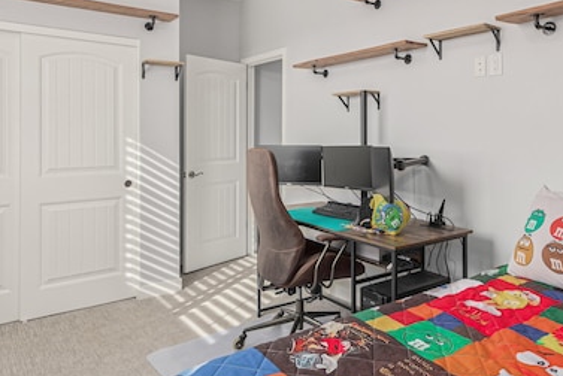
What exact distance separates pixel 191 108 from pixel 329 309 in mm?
2215

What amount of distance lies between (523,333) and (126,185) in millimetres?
3079

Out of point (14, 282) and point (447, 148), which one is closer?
point (447, 148)

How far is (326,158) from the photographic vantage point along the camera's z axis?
329cm

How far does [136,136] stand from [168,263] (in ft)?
3.54

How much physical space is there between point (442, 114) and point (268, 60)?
2.19 meters

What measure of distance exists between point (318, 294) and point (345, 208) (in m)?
0.62

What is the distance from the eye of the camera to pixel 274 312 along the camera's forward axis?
3.47m

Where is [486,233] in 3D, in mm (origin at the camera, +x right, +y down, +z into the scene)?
(1161, 256, 2559)

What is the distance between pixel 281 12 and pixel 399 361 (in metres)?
3.59

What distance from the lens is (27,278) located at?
351cm

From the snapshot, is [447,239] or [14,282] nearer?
[447,239]

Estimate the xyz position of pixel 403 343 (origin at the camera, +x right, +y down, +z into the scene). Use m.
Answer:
(0.36, 0.45, 1.38)

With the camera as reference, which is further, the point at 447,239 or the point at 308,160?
the point at 308,160

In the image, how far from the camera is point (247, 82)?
4.76m

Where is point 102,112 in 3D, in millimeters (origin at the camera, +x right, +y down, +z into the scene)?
(-1328, -582, 3629)

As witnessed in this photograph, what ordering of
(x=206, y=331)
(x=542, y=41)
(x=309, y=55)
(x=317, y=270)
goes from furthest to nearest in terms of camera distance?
1. (x=309, y=55)
2. (x=206, y=331)
3. (x=317, y=270)
4. (x=542, y=41)

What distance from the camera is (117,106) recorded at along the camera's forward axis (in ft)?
12.1

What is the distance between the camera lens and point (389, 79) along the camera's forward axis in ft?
10.2

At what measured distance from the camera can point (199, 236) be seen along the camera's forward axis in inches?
180

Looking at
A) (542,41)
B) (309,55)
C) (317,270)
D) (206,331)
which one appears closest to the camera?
(542,41)

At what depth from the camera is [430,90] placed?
9.24ft

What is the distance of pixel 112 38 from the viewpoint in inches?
141
